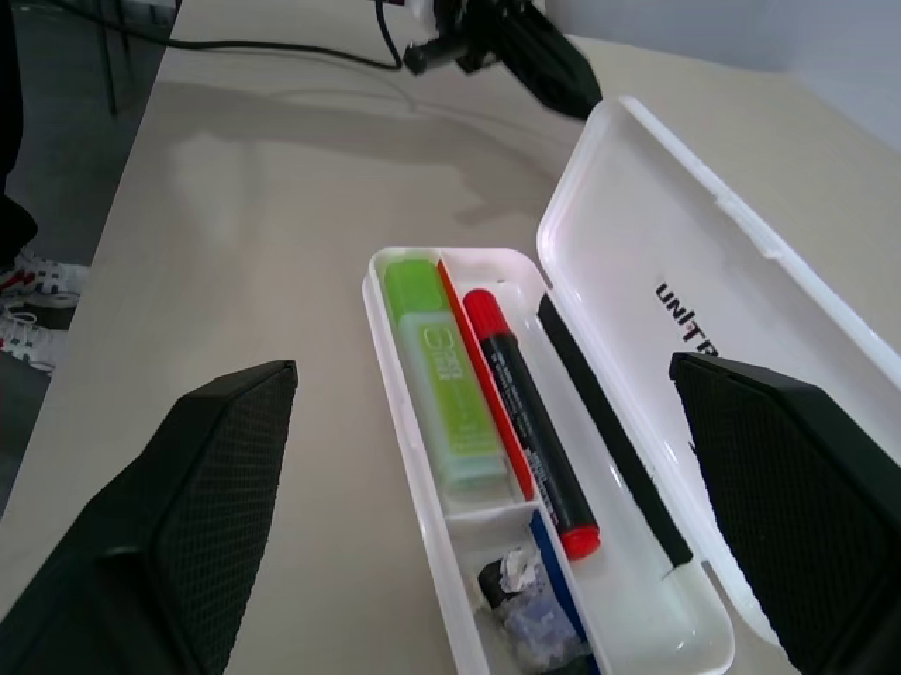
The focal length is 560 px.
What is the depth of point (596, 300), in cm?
25.6
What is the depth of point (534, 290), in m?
0.289
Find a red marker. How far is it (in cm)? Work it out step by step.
Position in the image: (528, 423)
Edges: (515, 430), (548, 416)
Size in pixels = sqrt((548 - 515)^2 + (430 - 416)^2) = 36 px
True size ≈ 1.4 cm
Depth = focal length * true size / size in pixels = 560 * 1.4 / 36 = 21.8 cm
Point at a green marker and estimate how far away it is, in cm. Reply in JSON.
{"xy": [444, 371], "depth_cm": 22.6}
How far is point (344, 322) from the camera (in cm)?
25.5
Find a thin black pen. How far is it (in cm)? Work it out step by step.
Position in the image: (611, 429)
Edges: (540, 302), (682, 563)
Size in pixels = sqrt((682 - 540)^2 + (563 - 302)^2) = 297 px
True size ≈ 13.2 cm
Depth = focal length * true size / size in pixels = 560 * 13.2 / 297 = 24.9 cm
